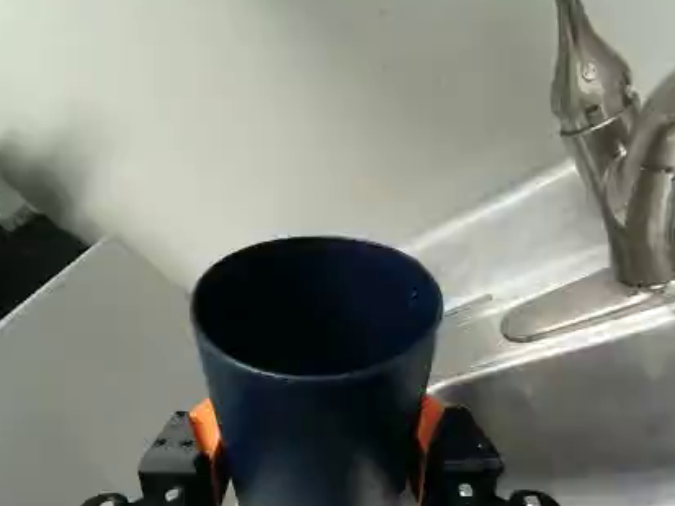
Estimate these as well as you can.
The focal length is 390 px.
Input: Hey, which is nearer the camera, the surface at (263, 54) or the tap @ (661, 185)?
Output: the tap @ (661, 185)
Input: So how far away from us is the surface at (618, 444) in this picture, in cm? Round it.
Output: 37 centimeters
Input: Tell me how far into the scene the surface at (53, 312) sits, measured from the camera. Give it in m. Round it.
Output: 0.38 meters
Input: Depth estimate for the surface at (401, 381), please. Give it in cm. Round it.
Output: 9 centimeters
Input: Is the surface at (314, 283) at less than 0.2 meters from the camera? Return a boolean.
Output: true
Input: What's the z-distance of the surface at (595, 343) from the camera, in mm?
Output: 336 millimeters
